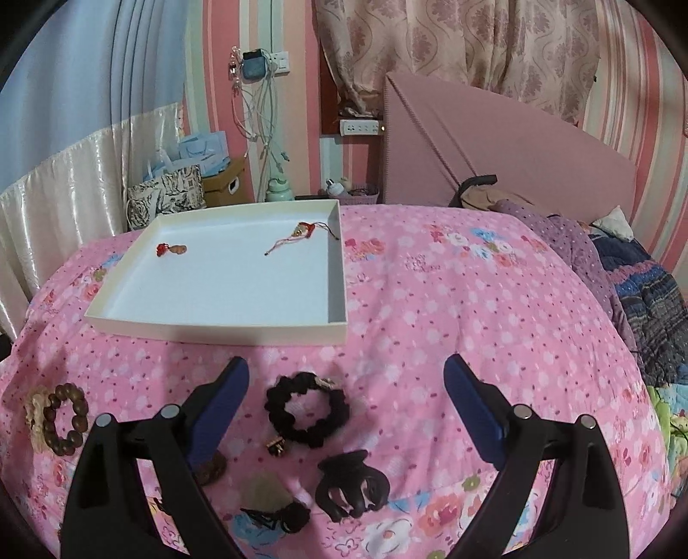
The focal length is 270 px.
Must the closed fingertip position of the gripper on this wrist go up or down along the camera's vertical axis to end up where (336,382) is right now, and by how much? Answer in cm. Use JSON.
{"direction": "down", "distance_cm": 4.9}

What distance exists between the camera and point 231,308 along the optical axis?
278 millimetres

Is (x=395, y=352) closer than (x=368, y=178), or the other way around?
(x=395, y=352)

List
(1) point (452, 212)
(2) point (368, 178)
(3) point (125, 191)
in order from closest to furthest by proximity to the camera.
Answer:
(1) point (452, 212), (3) point (125, 191), (2) point (368, 178)

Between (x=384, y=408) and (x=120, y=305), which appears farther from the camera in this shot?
(x=120, y=305)

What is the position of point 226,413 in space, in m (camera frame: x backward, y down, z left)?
(-0.082, 0.048, 0.043)

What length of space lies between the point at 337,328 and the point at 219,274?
0.188 meters

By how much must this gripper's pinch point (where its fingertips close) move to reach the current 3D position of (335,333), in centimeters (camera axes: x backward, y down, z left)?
(-10.2, 0.9, 0.9)

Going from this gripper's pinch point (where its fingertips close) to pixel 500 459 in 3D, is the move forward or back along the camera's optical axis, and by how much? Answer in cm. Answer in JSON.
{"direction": "back", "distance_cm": 7.3}

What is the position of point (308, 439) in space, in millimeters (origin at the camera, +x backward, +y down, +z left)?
(-171, 117, 27)

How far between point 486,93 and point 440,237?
0.899 m

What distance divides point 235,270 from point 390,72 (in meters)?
0.878

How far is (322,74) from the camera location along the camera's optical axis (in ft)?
2.458

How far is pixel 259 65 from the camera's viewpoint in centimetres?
67.7

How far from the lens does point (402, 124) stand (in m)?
0.802

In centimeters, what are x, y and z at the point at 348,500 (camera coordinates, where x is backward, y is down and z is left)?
(-12.6, 13.9, -0.3)

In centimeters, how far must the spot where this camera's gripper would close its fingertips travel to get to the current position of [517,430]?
8.8

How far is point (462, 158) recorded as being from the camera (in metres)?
0.877

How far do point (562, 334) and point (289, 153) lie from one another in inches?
40.84

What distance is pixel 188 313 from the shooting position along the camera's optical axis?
269mm

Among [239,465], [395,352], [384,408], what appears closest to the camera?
[239,465]

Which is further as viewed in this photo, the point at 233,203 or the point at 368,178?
the point at 368,178

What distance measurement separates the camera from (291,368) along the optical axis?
227 mm

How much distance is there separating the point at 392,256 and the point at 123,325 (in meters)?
0.343

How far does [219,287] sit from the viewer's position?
0.300 m

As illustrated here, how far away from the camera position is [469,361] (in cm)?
22.3

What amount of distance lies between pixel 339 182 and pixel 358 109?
0.313m
